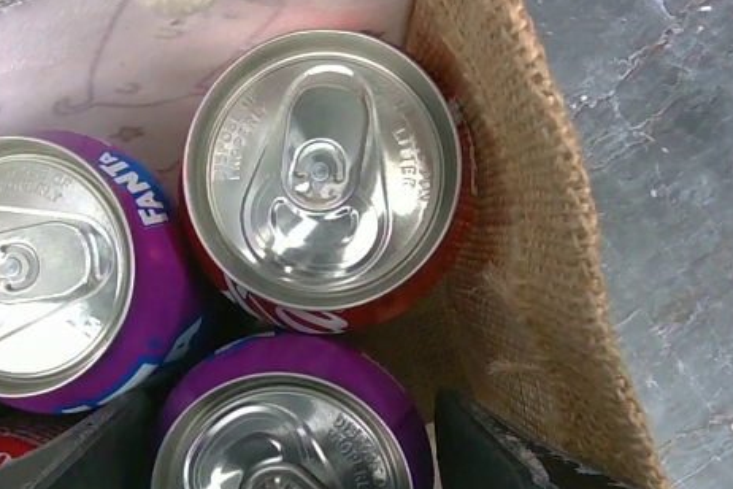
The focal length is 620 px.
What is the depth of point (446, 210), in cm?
11.6
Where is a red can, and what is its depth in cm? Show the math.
Position in the image: (327, 181)
Opposite edges: (326, 30), (326, 334)
Size in the image = 334 - 30 = 304 px
Physical size ~ 6.0 cm
Depth = focal length * physical size / size in the image = 620 * 6.0 / 304 = 12.2 cm
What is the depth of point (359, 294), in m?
0.122
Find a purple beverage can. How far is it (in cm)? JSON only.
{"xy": [295, 470], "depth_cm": 11.9}
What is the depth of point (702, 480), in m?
0.227
